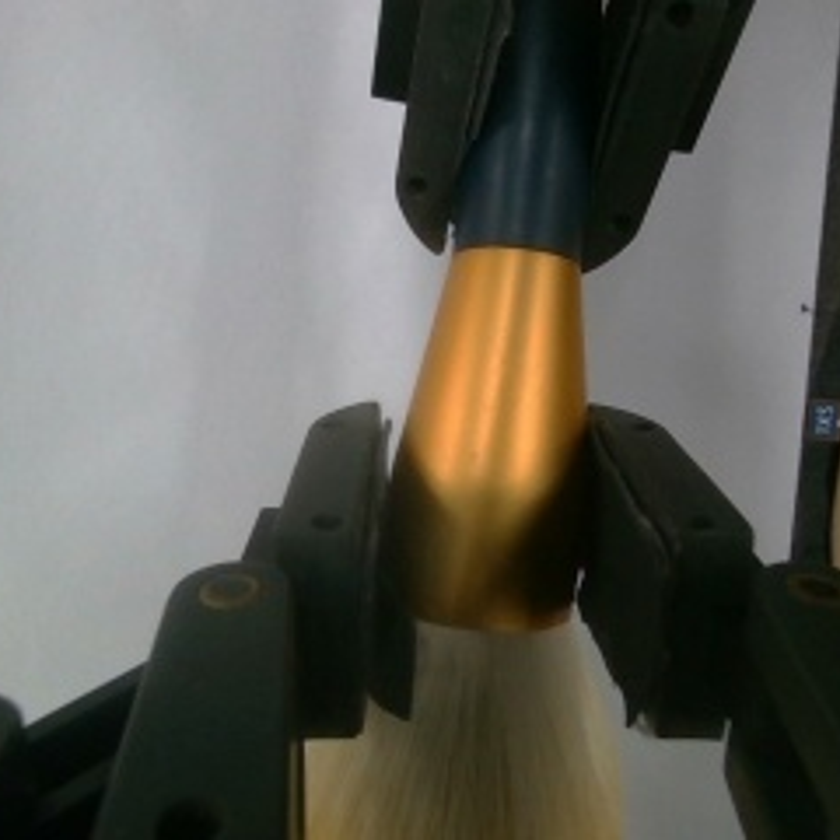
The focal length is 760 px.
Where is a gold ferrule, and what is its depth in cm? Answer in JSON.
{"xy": [484, 484], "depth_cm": 8.0}
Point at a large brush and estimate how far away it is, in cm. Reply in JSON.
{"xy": [495, 768], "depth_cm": 7.5}
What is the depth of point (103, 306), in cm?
16.0
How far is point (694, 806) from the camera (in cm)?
16.2
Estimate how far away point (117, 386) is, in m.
0.159
